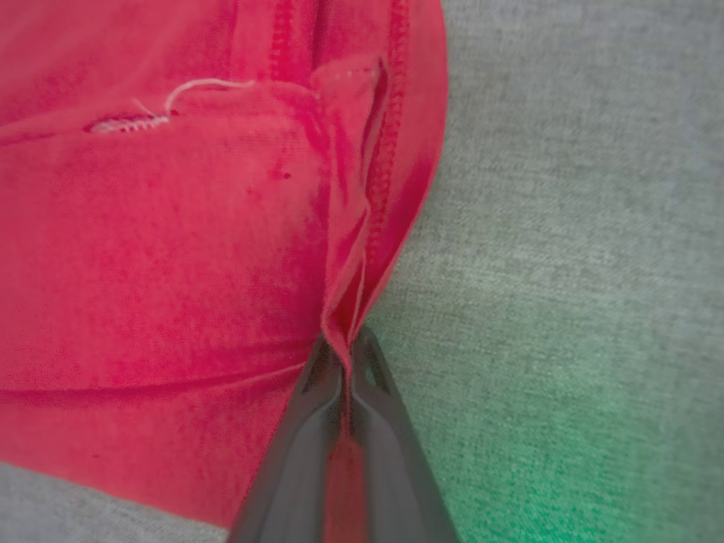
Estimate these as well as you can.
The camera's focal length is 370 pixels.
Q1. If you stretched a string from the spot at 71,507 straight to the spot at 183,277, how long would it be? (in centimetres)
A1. 7.7 centimetres

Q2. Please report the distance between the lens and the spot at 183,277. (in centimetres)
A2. 9.9 centimetres

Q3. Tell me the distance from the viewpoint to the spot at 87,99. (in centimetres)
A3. 10.8 centimetres

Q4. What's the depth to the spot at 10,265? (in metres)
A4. 0.108 metres

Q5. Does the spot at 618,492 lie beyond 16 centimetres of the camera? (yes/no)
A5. No

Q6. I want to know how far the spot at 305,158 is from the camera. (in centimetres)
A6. 9.5 centimetres

